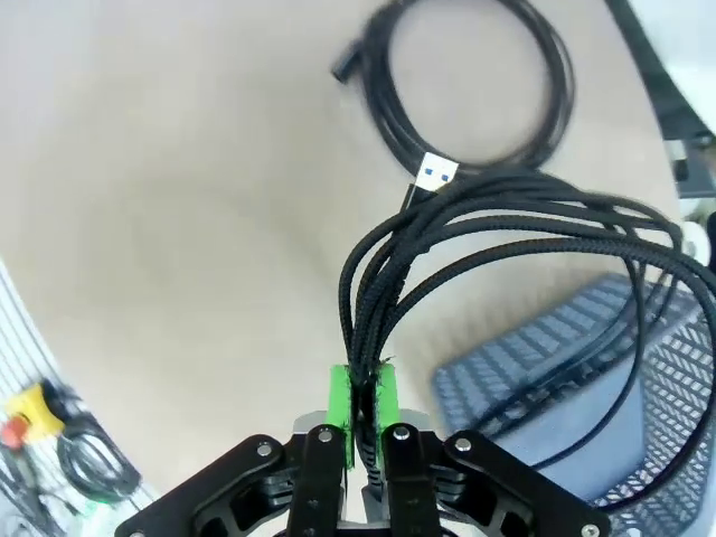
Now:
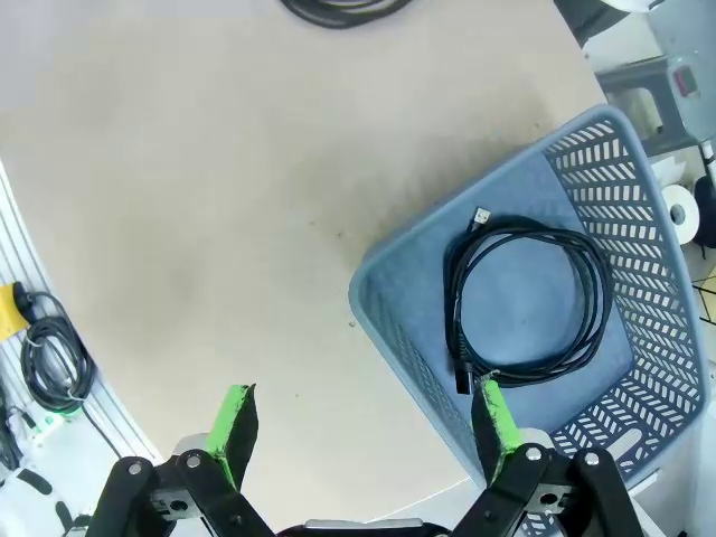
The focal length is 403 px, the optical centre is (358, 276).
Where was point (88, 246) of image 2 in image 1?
[153, 412]
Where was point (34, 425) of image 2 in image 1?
[77, 513]
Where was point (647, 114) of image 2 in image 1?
hidden
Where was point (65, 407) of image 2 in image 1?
[110, 498]
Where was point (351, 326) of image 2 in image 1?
hidden
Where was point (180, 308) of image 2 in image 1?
hidden
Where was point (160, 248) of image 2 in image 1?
[240, 422]
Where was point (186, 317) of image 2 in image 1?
hidden
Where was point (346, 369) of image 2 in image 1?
hidden
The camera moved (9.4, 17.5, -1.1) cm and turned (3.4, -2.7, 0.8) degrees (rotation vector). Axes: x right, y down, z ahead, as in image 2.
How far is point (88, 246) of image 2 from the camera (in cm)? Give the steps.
In image 1: (153, 412)
Lens distortion: too large to triangulate
Depth ≈ 33.5 cm
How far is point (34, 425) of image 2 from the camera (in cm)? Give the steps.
In image 1: (77, 513)
Lens distortion: too large to triangulate
Depth ≈ 46.9 cm
